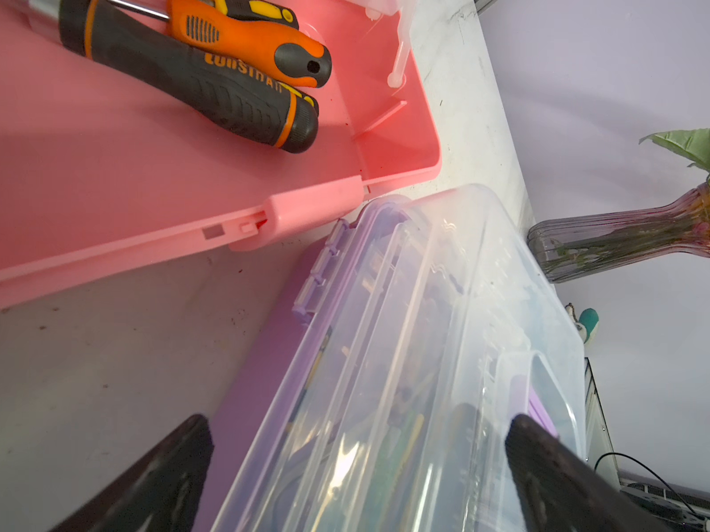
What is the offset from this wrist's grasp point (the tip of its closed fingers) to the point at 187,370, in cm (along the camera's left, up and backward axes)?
(8.6, 0.1, -5.6)

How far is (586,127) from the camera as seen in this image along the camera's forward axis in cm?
52.7

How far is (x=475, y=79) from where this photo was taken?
460 millimetres

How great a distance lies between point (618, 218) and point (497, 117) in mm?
239

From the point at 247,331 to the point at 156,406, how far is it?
0.168 feet

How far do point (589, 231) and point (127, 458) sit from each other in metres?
0.583

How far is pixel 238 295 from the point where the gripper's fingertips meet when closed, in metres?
0.109

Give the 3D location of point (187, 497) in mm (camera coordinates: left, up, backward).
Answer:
(46, -60, -85)

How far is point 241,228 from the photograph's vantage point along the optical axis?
111 millimetres

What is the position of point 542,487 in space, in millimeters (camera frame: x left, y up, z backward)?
(-50, -55, -78)

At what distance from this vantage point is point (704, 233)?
1.202ft

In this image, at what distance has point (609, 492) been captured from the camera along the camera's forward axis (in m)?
0.063

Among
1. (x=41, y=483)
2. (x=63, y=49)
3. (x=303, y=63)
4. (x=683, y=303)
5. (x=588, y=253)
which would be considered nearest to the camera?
(x=41, y=483)

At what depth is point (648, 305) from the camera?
545 mm

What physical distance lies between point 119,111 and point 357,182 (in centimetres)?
12.0

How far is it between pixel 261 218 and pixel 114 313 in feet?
0.273

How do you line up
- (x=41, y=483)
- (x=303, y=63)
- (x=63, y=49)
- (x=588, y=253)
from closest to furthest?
(x=41, y=483) → (x=63, y=49) → (x=303, y=63) → (x=588, y=253)

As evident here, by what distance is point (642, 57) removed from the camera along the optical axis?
45.5 centimetres

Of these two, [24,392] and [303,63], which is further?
[303,63]

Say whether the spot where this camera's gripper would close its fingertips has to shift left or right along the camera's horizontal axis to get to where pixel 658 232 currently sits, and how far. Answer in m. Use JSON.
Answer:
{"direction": "right", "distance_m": 0.419}

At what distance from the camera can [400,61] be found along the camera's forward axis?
8.39 inches

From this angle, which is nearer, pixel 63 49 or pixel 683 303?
pixel 63 49

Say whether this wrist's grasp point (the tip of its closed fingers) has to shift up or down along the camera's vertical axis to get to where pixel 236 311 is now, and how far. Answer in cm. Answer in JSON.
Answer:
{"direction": "up", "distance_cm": 2.5}

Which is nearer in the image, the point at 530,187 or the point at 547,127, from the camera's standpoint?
the point at 547,127

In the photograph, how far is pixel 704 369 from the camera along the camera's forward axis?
523mm

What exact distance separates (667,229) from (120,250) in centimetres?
58.3

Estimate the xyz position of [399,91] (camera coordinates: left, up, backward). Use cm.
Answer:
(-3.4, 12.3, -22.3)
